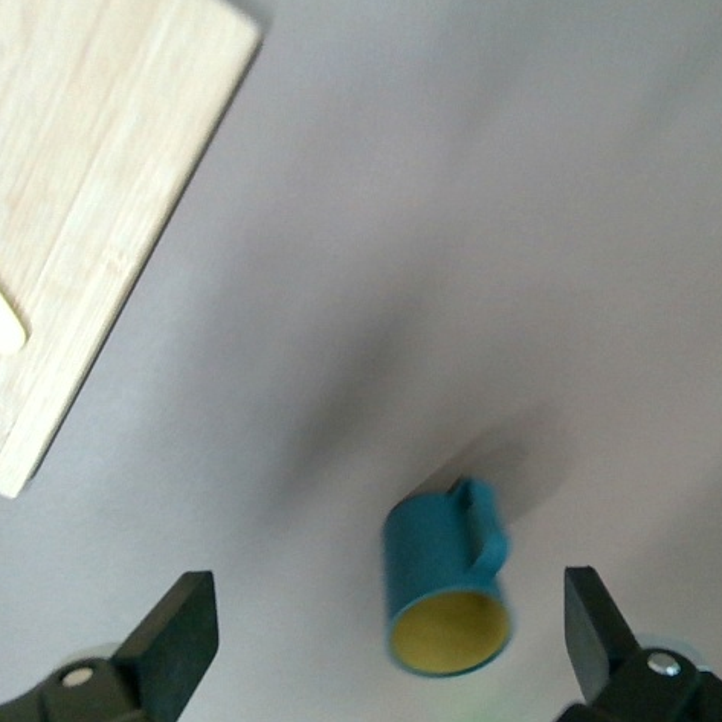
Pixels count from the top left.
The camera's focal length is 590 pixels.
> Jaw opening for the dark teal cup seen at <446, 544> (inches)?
2.8 inches.
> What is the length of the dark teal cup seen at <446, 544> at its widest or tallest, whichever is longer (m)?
0.118 meters.
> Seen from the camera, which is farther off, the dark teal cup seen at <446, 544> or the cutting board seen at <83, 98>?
The dark teal cup.
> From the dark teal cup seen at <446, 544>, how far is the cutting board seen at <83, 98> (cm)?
32.2 centimeters.
